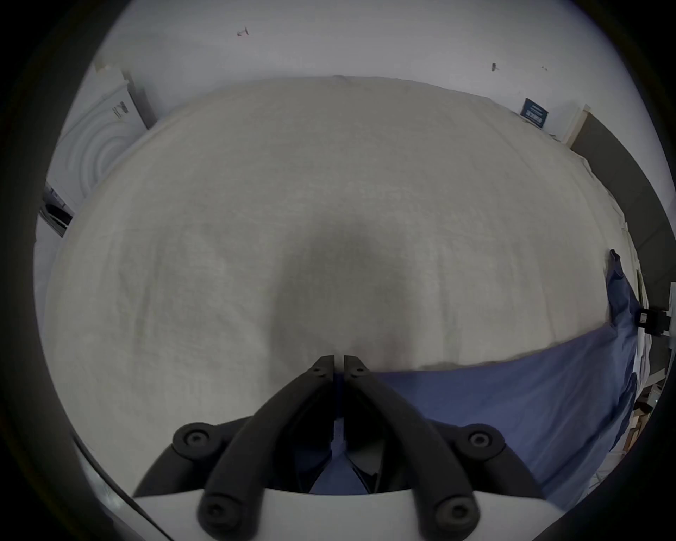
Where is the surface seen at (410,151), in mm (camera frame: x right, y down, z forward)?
(83, -139, 197)

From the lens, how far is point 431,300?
124 mm

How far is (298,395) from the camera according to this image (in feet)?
0.229

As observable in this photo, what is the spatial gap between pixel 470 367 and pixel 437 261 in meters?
0.079

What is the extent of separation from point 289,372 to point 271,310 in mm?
41

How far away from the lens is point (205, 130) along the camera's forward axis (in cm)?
26.7

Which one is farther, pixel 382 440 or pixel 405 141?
pixel 405 141

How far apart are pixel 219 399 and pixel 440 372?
144 millimetres

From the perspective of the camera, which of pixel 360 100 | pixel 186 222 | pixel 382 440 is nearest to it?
pixel 382 440

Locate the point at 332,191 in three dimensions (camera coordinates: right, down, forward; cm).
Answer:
(-0.6, -7.0, 16.6)

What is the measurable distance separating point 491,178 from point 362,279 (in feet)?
0.729

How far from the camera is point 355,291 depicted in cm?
12.8

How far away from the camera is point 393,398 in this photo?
0.221 feet

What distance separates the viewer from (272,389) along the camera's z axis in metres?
0.103

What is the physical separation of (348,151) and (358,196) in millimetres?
74

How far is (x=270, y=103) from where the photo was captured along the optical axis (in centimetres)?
30.1

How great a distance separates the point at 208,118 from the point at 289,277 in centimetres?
48.3

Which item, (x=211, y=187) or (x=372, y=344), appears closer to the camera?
(x=372, y=344)

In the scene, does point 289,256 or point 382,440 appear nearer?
point 382,440

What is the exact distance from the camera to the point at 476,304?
0.400 ft

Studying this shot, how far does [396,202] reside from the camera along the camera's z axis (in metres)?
0.160

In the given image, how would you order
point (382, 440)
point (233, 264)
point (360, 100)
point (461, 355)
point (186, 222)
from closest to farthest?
point (382, 440) < point (461, 355) < point (233, 264) < point (186, 222) < point (360, 100)

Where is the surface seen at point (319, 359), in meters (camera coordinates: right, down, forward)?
(-0.011, 0.050, 0.105)
